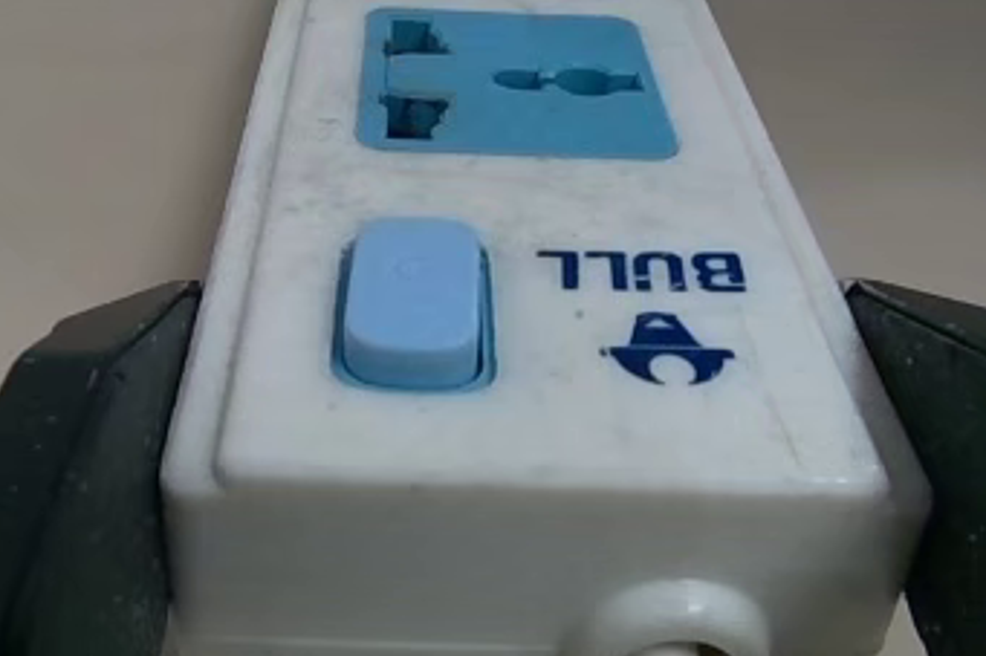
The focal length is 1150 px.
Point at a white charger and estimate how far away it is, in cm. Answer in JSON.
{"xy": [536, 437], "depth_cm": 8.4}
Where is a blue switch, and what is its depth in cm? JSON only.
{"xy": [414, 307], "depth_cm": 9.1}
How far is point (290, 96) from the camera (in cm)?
12.5
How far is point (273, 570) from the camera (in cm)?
8.6
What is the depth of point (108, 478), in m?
0.075
